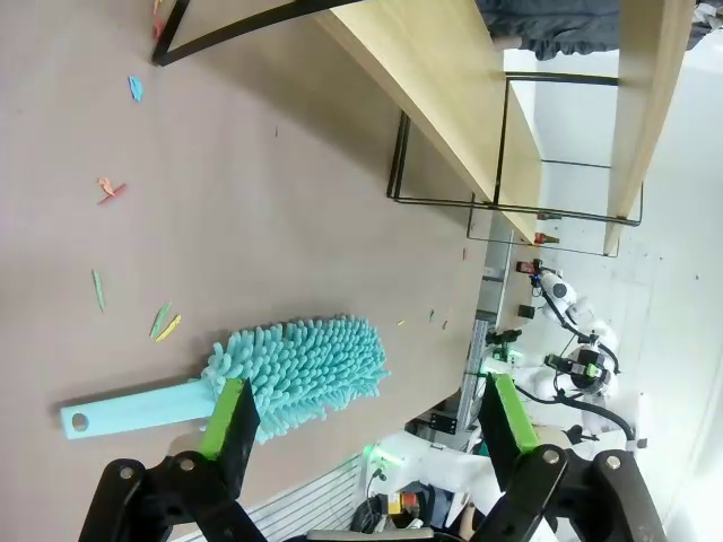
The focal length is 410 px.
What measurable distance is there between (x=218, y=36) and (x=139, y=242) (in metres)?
0.165

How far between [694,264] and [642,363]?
915mm

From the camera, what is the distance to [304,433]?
1.695 feet

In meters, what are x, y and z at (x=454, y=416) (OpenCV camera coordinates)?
(0.499, 0.743, 2.069)

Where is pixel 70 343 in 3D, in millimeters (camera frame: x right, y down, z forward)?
(-213, 49, 245)

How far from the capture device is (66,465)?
0.241m

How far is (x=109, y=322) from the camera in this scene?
271 mm

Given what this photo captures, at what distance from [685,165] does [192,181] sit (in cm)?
352.2

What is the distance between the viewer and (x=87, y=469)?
0.258 meters

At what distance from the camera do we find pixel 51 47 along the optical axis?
18.6cm

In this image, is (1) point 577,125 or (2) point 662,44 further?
(1) point 577,125

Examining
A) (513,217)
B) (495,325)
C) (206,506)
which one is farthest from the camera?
(495,325)

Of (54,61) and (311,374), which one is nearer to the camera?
(54,61)

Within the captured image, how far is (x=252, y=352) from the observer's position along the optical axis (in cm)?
37.3

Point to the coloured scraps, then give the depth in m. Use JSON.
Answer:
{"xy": [160, 318], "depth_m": 0.314}

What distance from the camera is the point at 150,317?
30.5cm

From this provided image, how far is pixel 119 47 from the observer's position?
0.757 ft

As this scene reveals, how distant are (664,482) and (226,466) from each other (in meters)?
3.852
